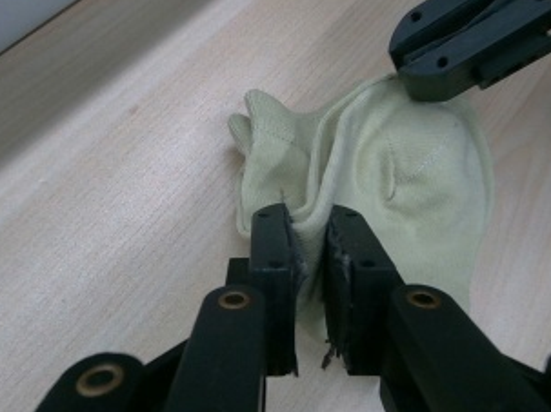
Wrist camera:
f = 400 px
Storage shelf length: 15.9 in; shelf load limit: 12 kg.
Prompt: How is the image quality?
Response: The image is somewhat soft and grainy, with dim, muted lighting.

Prompt: Of the cloth seen at (415, 182) and pixel (404, 349), which has the smaller depth?
Response: Pixel (404, 349).

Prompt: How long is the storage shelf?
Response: 15.9 in

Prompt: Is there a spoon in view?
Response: No, there isn't.

Prompt: Between pixel (40, 371) and pixel (353, 342), which is further from where the shot was taken?
Response: Pixel (40, 371).

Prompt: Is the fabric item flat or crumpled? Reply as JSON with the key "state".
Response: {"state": "crumpled"}

